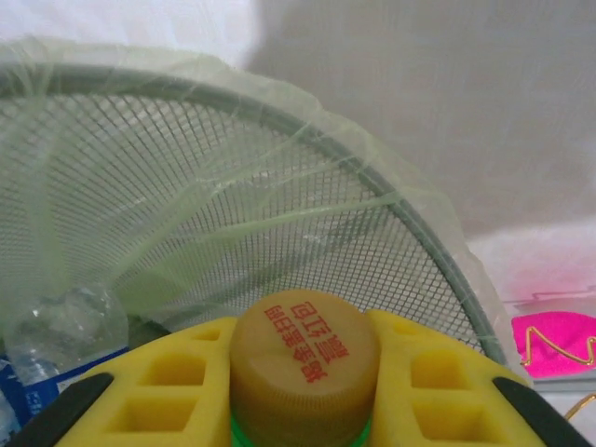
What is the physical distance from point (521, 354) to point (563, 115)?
1.110 ft

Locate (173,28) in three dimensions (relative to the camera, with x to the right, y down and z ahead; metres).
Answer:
(-0.101, -0.160, 0.298)

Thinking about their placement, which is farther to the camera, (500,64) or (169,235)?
(500,64)

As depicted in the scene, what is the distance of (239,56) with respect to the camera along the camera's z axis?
11.98 inches

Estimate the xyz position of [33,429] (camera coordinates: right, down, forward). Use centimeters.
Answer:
(-3.7, 2.9, 5.1)

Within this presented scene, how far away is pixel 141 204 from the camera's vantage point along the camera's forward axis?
15.2 cm

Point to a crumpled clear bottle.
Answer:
(60, 331)

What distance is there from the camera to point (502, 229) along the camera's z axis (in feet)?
1.330

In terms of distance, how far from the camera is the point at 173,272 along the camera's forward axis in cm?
23.2

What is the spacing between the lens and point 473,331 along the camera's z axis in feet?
0.552

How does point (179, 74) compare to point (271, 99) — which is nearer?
point (179, 74)

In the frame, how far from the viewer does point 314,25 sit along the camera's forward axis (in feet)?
0.886

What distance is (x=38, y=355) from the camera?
217 millimetres

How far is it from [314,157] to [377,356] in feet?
0.298

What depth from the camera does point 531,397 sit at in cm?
5.8

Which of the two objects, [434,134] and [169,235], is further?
[434,134]

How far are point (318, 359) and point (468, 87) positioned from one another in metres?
0.284

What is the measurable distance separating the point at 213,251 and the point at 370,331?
148mm
